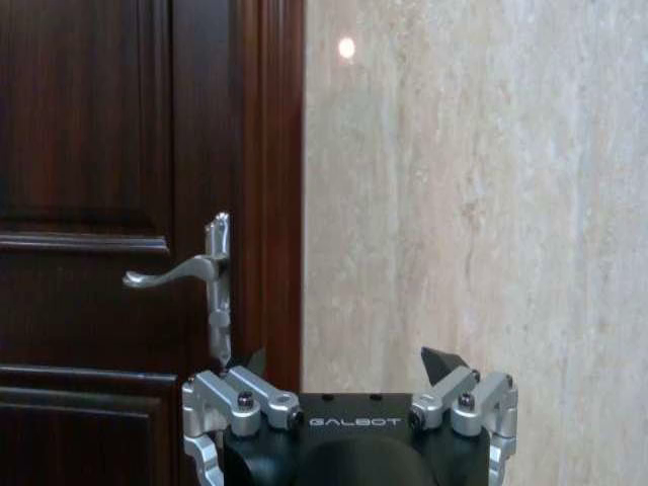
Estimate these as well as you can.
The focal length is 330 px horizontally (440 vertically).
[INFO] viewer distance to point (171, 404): 435 mm
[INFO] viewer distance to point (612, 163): 281 mm
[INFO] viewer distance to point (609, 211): 284 mm
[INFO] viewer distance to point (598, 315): 290 mm
